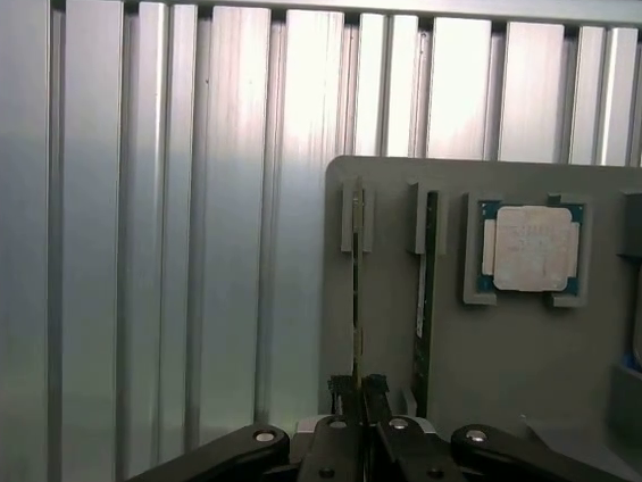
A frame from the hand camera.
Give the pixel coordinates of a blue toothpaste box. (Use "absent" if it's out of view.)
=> absent
How far is the processor from where the picture was taken? (Use "absent" if it's out of view.)
=> Roughly 8.8 in
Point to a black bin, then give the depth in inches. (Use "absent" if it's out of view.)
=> absent
